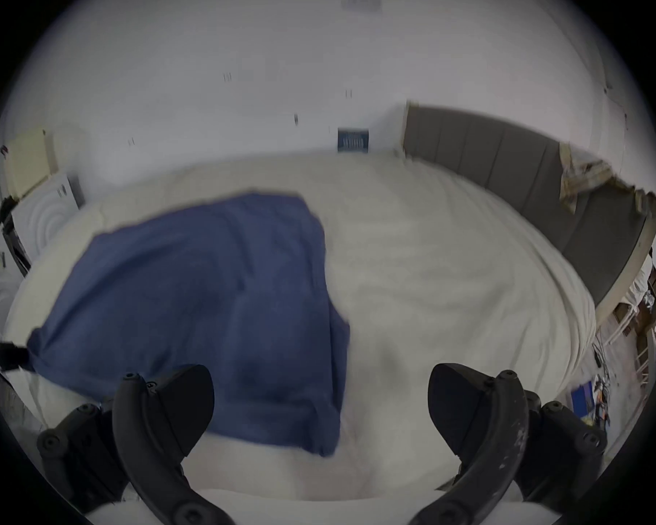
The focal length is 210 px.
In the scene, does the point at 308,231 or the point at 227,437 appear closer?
the point at 227,437

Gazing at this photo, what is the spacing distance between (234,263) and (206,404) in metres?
0.25

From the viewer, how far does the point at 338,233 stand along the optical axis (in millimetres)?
354

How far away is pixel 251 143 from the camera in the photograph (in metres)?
0.91

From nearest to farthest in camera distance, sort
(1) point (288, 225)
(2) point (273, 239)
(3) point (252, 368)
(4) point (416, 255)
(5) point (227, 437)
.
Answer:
(5) point (227, 437)
(3) point (252, 368)
(4) point (416, 255)
(2) point (273, 239)
(1) point (288, 225)

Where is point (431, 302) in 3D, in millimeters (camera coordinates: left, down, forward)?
(-138, 52, 248)

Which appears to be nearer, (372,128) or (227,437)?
(227,437)

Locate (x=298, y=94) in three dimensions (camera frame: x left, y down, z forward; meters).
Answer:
(0.144, -0.840, 0.802)

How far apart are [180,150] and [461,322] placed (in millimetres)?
1322

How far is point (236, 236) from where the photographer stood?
341mm

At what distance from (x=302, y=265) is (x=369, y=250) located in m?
0.11

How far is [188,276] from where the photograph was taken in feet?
0.88

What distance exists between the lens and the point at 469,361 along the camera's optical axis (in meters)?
0.18

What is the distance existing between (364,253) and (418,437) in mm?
256

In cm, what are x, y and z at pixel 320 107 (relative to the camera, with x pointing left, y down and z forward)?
(3.2, -79.7, 86.6)

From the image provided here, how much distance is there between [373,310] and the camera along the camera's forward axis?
0.24m

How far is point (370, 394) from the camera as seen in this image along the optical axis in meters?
0.17

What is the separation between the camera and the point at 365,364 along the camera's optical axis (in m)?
0.19

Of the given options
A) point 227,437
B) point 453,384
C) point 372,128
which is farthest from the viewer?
point 372,128

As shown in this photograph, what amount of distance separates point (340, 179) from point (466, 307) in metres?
0.47

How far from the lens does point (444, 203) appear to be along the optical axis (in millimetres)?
459

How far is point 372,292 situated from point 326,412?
6.18 inches
